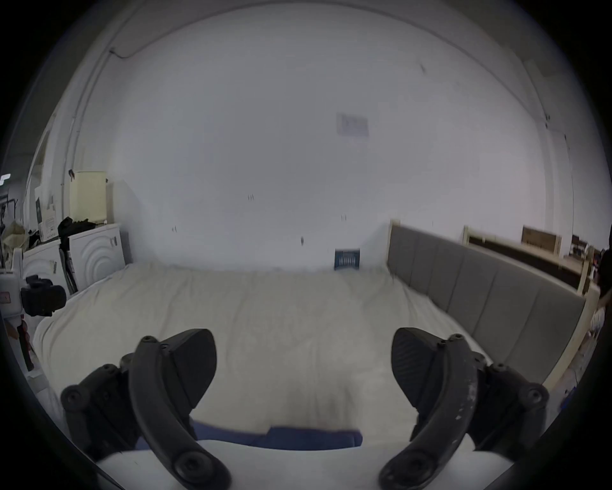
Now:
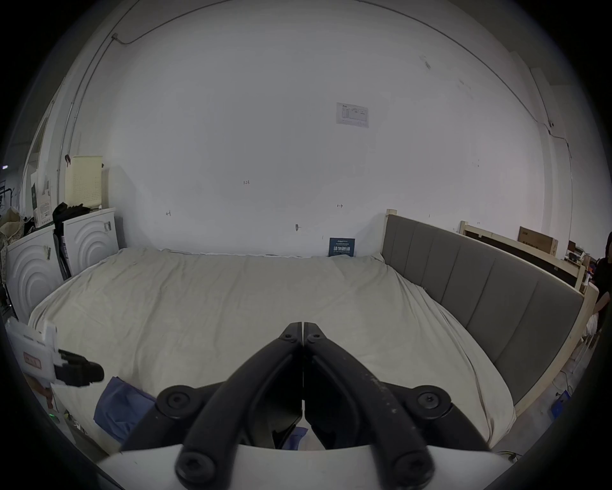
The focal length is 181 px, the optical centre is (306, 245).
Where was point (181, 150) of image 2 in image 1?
[185, 166]
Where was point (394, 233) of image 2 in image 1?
[398, 243]
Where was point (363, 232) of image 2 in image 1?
[367, 243]
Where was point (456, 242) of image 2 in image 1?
[459, 251]
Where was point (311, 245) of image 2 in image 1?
[317, 259]
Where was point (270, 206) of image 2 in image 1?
[274, 220]
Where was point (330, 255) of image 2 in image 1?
[336, 267]
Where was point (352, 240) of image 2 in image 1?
[357, 252]
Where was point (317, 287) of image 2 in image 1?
[324, 301]
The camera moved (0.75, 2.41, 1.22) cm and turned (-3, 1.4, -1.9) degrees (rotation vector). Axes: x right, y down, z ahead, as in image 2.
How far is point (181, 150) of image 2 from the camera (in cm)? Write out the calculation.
Match in image 1: (185, 166)
Lens distortion: too large to triangulate
Depth by eye ≈ 95.4 cm
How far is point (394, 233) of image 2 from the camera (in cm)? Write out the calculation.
Match in image 1: (398, 243)
Lens distortion: too large to triangulate
Depth by eye ≈ 97.8 cm
